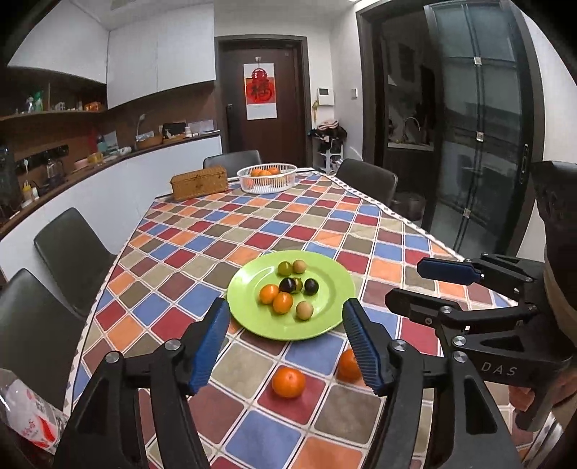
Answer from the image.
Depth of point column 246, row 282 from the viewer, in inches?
15.5 inches.
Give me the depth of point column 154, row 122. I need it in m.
1.595 meters.
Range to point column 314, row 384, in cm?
23.8 centimeters.
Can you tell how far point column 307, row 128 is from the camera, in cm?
213.0 centimeters.
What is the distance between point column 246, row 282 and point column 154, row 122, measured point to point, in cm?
207.7 centimeters.
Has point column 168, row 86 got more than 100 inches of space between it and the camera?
No.
